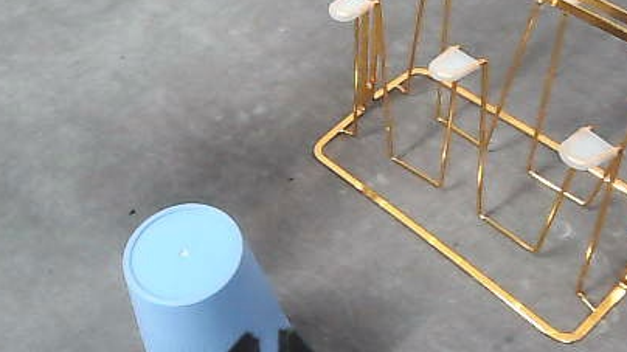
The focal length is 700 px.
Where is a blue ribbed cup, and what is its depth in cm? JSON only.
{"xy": [199, 287], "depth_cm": 31.5}
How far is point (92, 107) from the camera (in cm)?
60.3
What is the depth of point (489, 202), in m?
0.494
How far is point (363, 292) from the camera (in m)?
0.462
